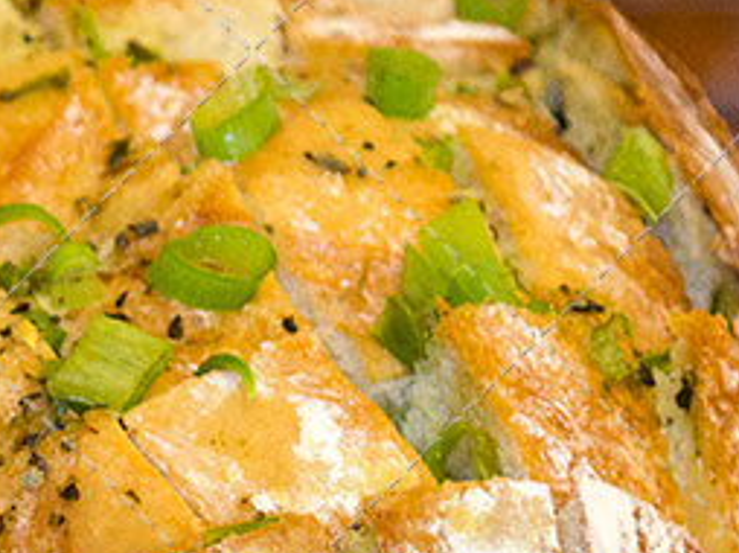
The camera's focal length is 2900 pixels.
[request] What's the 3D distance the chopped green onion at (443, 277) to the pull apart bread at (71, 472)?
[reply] 5.8 cm
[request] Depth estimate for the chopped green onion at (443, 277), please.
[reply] 37.4 cm
